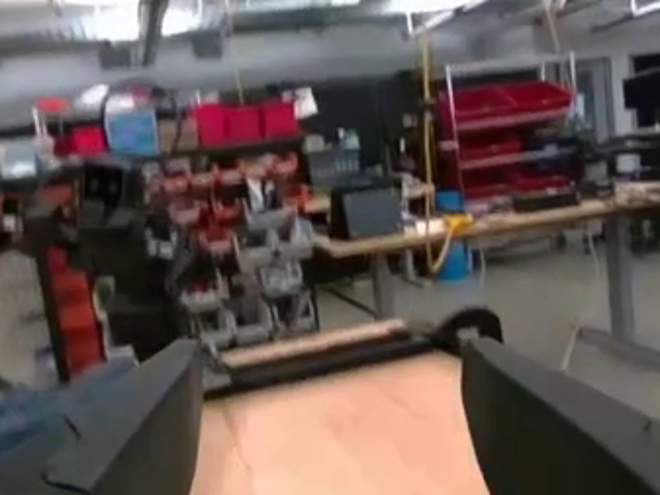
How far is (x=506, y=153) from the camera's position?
18.504ft

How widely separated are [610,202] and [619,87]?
3514 mm

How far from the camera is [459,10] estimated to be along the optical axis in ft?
18.391

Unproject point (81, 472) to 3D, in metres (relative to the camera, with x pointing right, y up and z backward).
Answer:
(-0.025, -0.022, -0.060)

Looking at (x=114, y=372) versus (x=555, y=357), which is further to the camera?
(x=555, y=357)

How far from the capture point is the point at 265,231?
2.435 metres

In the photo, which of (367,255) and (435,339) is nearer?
(435,339)

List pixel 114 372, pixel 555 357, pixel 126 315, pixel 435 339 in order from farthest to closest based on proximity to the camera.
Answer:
pixel 555 357 > pixel 435 339 > pixel 126 315 > pixel 114 372

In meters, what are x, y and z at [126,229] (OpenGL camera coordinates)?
(-0.187, 0.016, -0.566)

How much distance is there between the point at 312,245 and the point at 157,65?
3309 mm

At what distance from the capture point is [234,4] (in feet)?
16.904

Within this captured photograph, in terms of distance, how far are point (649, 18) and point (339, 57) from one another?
2.741 meters

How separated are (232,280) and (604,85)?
15.056 ft

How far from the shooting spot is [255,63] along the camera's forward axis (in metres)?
5.271

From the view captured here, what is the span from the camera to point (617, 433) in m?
0.073

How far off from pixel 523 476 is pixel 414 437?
1.804ft

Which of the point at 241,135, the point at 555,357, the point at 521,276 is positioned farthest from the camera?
the point at 521,276

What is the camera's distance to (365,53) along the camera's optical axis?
5454mm

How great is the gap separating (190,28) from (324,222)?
3.063 meters

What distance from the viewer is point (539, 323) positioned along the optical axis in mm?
3734

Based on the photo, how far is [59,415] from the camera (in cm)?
39.6

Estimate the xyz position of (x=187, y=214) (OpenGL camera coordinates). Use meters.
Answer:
(-0.555, 0.128, -2.411)

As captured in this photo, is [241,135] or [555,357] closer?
[241,135]
